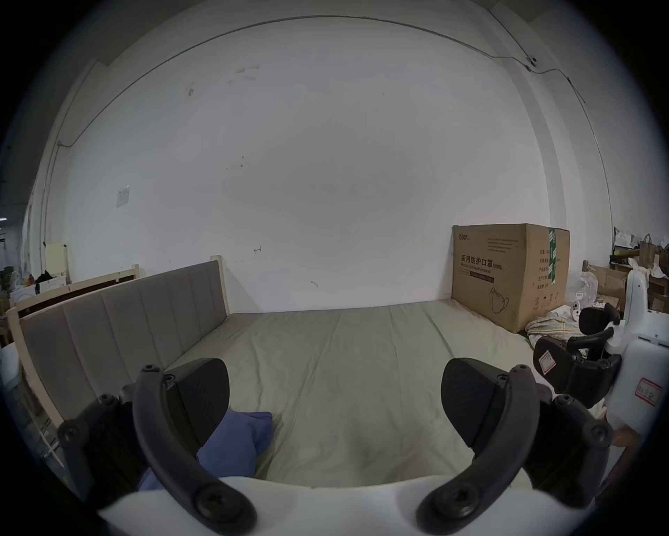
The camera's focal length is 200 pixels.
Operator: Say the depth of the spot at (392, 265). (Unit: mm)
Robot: ~1174 mm
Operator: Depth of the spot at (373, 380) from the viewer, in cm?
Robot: ~53.2 cm
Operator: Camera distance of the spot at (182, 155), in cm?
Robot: ~99.7 cm
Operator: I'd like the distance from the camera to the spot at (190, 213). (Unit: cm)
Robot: ~106.7 cm
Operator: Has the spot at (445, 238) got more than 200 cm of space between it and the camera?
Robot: nope
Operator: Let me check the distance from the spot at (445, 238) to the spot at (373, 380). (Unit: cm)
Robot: ~102.9 cm
